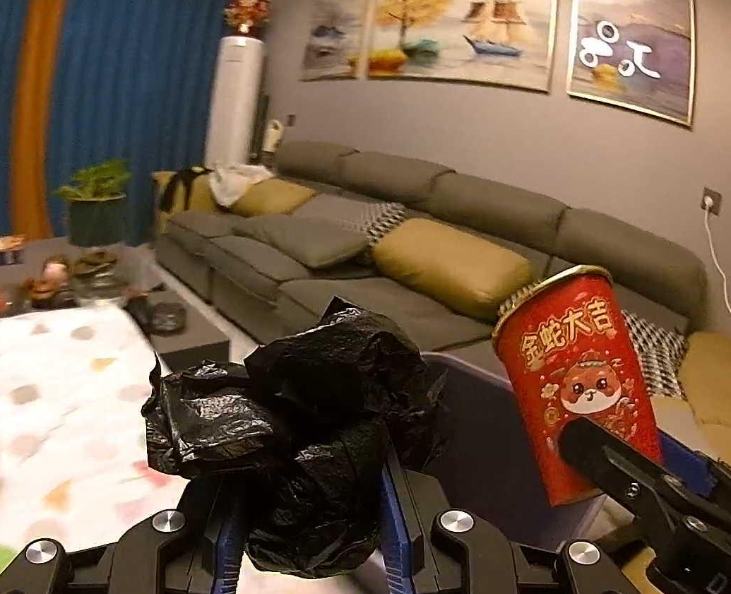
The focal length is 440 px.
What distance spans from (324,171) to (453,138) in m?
0.801

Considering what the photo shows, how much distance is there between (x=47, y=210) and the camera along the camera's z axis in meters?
2.370

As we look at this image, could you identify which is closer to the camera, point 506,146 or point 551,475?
point 551,475

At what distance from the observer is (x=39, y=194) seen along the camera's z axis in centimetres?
227.8

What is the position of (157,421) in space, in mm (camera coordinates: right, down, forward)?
(-45, 27, 83)

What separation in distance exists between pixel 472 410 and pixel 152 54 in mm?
3329

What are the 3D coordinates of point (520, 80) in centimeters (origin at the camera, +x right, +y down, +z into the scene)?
(76.7, -104.5, 179.6)

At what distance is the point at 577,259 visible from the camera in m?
1.551

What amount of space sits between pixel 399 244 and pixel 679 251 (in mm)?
1172

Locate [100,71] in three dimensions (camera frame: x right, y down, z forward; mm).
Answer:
(-1796, -1665, 2316)

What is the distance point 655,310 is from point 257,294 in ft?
5.091

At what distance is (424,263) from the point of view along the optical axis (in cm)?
169.1

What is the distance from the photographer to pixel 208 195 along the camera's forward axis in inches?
99.51

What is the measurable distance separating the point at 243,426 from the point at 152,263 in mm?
2925

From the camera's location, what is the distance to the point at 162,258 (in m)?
2.504

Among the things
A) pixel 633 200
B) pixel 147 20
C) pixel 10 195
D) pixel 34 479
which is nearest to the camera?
pixel 34 479

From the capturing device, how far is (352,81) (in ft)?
8.302

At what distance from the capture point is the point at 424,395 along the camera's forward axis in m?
0.111

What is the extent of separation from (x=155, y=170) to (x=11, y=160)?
44.53 inches

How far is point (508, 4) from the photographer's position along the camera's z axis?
172.7cm

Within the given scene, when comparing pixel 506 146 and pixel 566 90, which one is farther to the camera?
pixel 506 146

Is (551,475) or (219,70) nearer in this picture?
(551,475)

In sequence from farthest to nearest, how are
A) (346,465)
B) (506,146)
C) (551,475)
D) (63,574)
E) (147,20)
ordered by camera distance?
(147,20)
(506,146)
(551,475)
(346,465)
(63,574)
